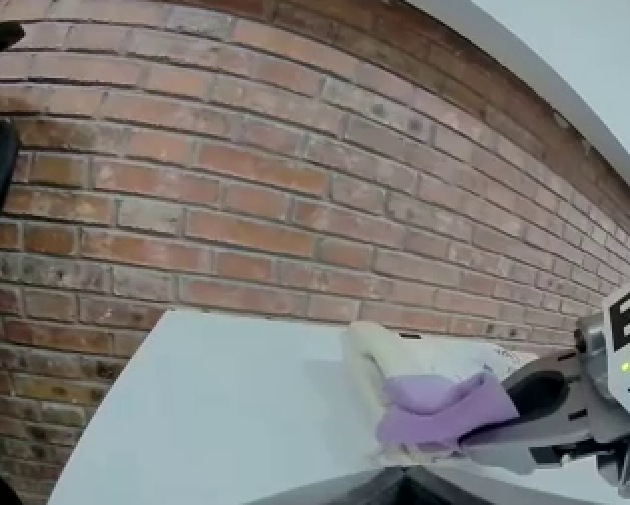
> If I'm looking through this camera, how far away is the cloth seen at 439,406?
From where the picture was taken, the cloth seen at 439,406 is about 7.6 inches away.
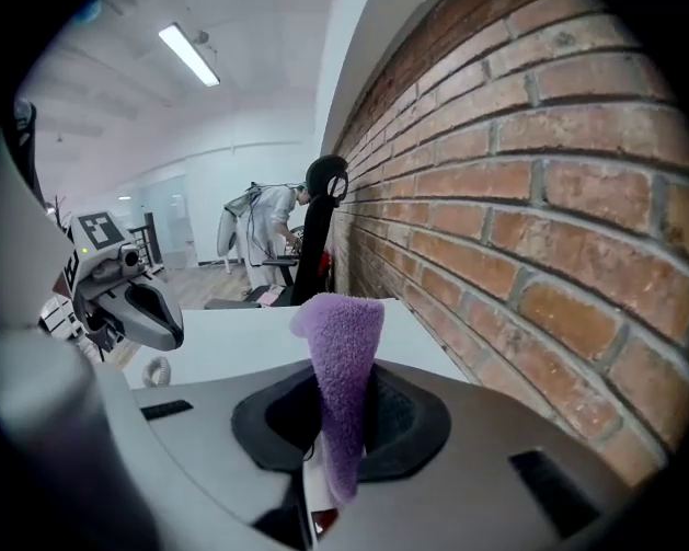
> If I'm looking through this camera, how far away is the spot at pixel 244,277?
From where the picture was taken, the spot at pixel 244,277 is about 92.7 inches away.
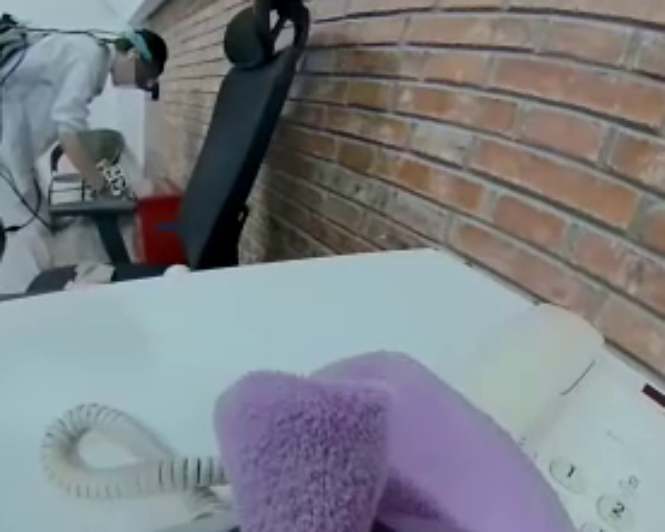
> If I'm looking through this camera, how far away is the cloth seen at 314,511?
From where the picture was taken, the cloth seen at 314,511 is about 2.5 inches away.
